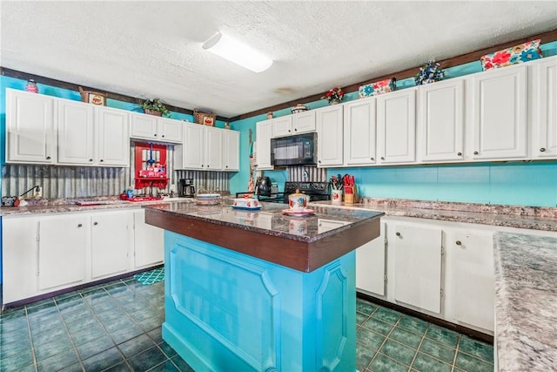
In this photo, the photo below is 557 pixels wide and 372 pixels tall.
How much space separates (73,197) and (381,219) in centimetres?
385

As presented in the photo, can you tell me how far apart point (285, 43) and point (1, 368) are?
3.26 metres

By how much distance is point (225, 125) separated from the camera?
498 centimetres

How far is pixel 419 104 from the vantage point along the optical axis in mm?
2555

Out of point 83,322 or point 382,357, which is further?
point 83,322

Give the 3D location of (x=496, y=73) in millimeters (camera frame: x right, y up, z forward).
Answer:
(1836, 946, 2139)

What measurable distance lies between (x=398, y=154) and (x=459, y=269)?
3.99 feet

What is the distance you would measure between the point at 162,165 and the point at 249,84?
78.7 inches

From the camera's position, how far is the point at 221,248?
1557 millimetres

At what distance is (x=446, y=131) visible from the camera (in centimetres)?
240

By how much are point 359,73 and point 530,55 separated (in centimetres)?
147

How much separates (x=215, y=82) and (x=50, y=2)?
1.66 meters

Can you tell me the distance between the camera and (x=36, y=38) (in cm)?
224

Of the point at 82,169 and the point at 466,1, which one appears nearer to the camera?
the point at 466,1

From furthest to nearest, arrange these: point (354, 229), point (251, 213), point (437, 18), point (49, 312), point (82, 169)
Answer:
point (82, 169)
point (49, 312)
point (437, 18)
point (251, 213)
point (354, 229)

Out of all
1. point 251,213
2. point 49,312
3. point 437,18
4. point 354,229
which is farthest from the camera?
point 49,312

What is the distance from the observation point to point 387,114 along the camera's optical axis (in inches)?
109

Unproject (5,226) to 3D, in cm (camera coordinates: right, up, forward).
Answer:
(-268, -40, 250)

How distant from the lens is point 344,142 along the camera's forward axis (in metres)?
3.15

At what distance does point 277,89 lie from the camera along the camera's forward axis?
3545 millimetres

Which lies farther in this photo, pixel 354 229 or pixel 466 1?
pixel 466 1

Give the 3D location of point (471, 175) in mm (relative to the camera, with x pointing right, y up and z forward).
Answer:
(1911, 104, 2518)

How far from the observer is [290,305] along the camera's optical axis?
1198 mm
